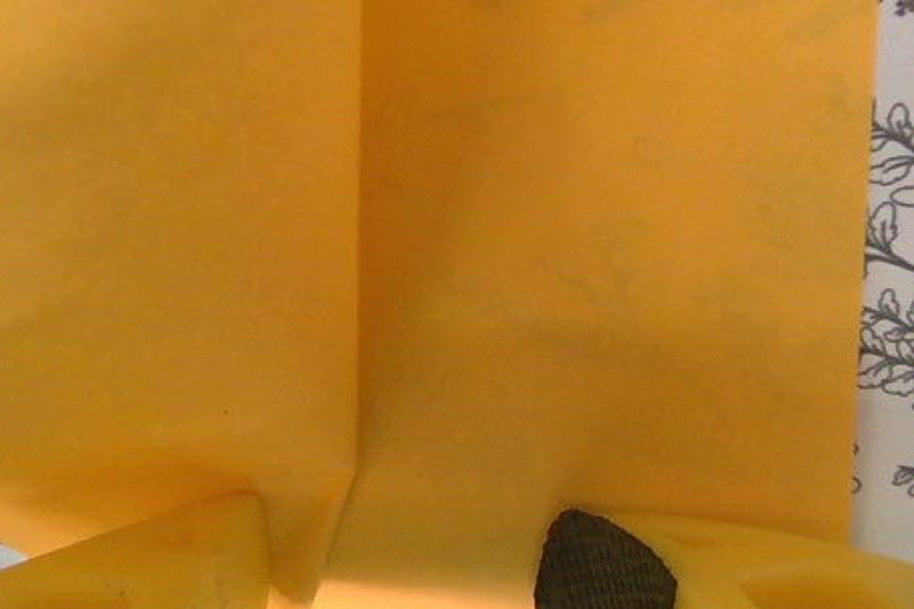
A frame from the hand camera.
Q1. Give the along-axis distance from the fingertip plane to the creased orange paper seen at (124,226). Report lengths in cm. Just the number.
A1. 1.0

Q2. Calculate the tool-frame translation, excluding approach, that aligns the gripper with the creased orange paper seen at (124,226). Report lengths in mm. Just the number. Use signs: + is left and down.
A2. [35, -34]

